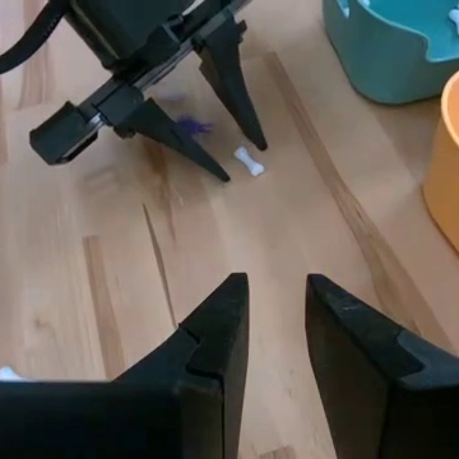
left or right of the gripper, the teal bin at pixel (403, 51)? right
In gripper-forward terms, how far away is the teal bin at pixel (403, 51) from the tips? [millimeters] 167
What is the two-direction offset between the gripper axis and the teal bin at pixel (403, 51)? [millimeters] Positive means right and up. (82, 67)
